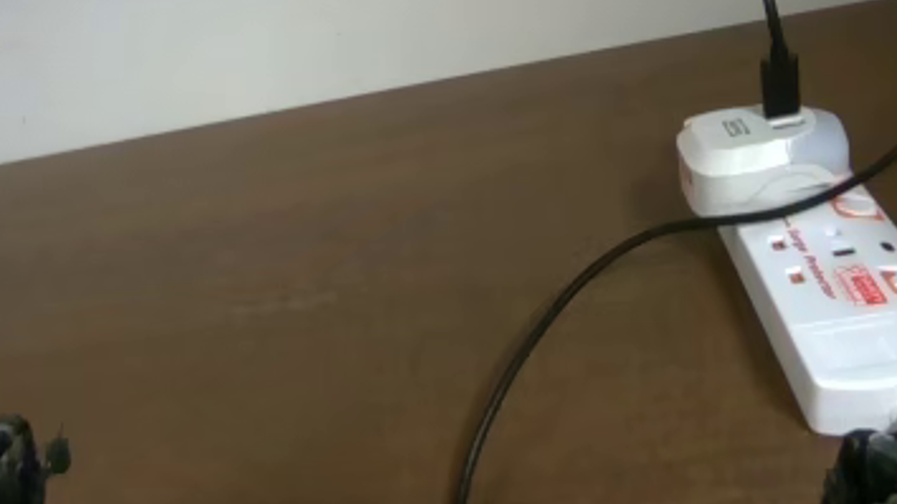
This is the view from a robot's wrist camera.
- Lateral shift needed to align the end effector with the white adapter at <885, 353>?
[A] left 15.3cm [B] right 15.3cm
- [B] right 15.3cm
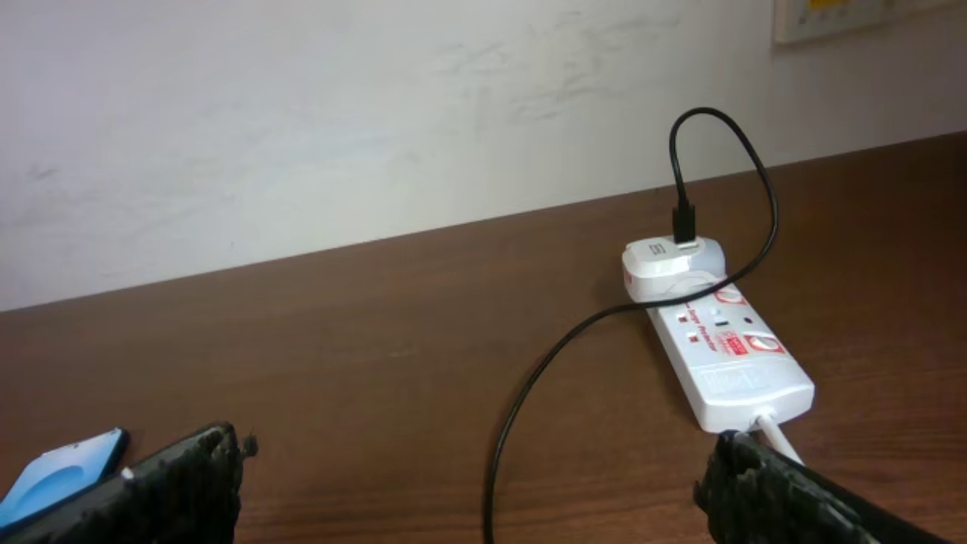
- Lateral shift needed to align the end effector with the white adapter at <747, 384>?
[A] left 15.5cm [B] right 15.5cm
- [B] right 15.5cm
